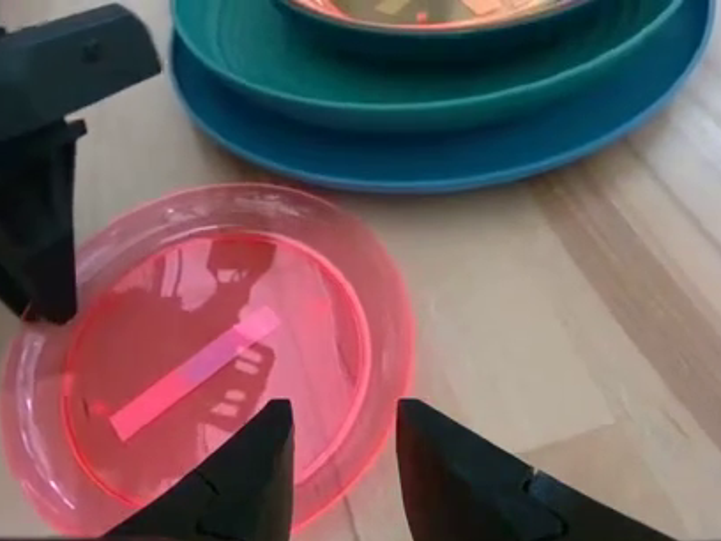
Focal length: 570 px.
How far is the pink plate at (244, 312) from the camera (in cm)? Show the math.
True span ~ 16.5 cm
Opposite edges: (6, 365), (412, 350)
Span in pixels = sqrt((412 - 6)**2 + (365 - 350)**2) = 406 px
Depth = focal length * true span / span in pixels = 570 * 16.5 / 406 = 23.2 cm
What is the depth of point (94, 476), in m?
0.204
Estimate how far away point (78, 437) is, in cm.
21.3
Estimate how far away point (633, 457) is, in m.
0.179
